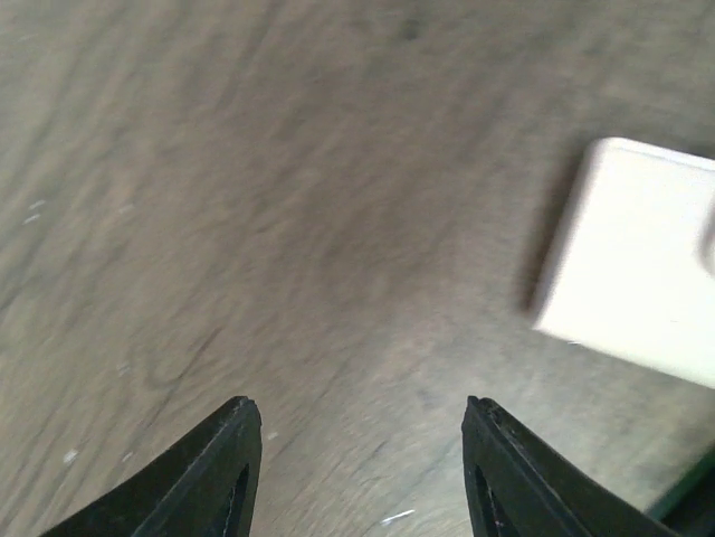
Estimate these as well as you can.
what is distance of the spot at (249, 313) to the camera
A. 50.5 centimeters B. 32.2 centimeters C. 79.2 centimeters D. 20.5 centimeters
D.
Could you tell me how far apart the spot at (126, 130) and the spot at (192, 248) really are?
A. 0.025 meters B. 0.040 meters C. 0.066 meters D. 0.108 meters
C.
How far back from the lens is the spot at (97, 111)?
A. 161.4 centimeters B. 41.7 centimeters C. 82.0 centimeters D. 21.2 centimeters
D.
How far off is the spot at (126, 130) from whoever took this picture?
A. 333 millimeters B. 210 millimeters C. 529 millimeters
B.
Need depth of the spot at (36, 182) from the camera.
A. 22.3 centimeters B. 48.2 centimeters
A.
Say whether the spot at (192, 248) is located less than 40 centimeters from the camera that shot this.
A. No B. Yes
B.
